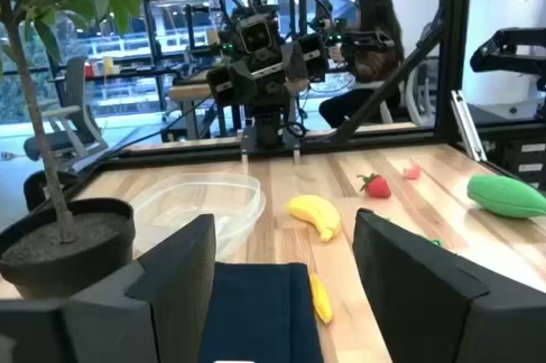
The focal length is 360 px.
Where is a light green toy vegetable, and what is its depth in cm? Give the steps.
Position in the image: (509, 198)
Edges: (504, 216), (513, 180)
Apparent size = sqrt((513 - 504)^2 + (216 - 180)^2) = 37 px
True size ≈ 4.7 cm
Depth = focal length * true size / apparent size = 360 * 4.7 / 37 = 45.7 cm
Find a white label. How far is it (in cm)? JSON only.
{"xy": [529, 148], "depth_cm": 73.5}
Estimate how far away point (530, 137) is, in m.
0.73
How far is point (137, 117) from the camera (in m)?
4.08
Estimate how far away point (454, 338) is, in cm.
6.0
